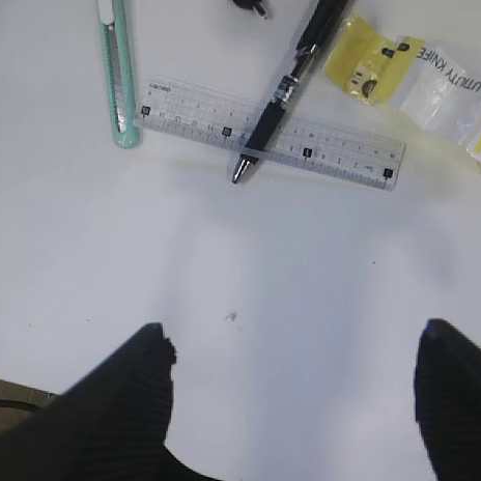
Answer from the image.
Q1. If the black click pen at (328,15) were nudged slightly rightward in the image, would it get farther sideways from the ruler at (182,109)?
A1. Yes

Q2. Which direction word would mislead someone about where the ruler at (182,109) is relative to the black click pen at (328,15), left or right?
A2. Right

